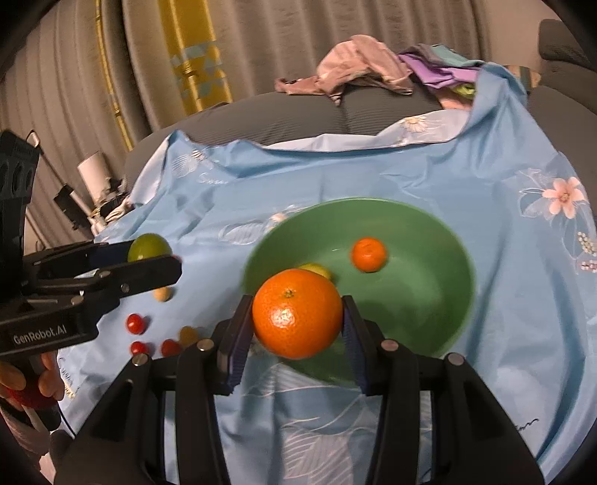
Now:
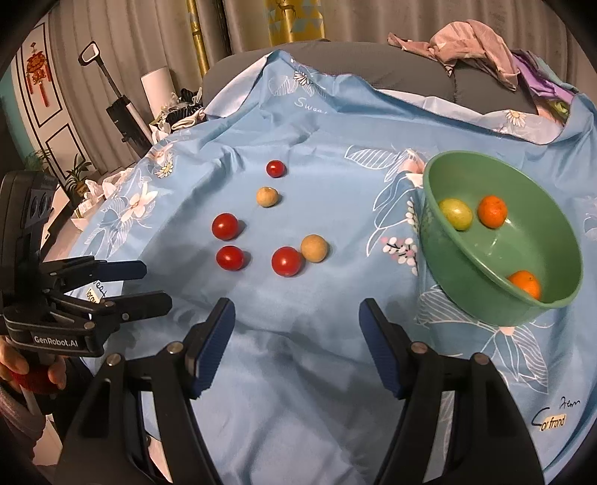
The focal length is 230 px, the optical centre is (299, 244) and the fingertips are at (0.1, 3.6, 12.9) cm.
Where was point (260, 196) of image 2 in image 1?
[155, 294]
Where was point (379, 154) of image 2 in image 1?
[248, 228]
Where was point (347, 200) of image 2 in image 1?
[221, 283]
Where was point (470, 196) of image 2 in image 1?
[343, 245]
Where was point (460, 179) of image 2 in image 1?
[320, 234]
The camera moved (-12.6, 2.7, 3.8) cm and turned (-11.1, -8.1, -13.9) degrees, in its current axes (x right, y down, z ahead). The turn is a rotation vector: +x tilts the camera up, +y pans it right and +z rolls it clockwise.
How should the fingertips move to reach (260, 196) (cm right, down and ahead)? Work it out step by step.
Same point in image 1: (155, 294)
Lens distortion: too large to triangulate
Depth ≈ 27.8 cm
Right of the camera ≈ -4.9 cm
Down from the camera ≈ -6.0 cm
Offset = (right, down, depth) - fingertips = (-4.9, -6.0, 27.8) - (0.1, 3.6, 12.9) = (-5.0, -9.6, 14.9) cm
Would the fingertips close on that exact spot? no
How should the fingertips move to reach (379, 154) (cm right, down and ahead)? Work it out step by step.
Same point in image 1: (248, 228)
Lens distortion: too large to triangulate
Depth ≈ 29.2 cm
Right of the camera ≈ 11.2 cm
Down from the camera ≈ -12.7 cm
Offset = (right, down, depth) - fingertips = (11.2, -12.7, 29.2) - (0.1, 3.6, 12.9) = (11.1, -16.3, 16.3) cm
Would the fingertips close on that exact spot? no
